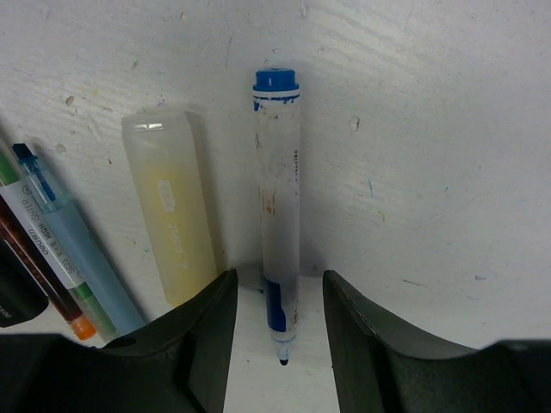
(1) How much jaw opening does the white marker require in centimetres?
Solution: ~1.4 cm
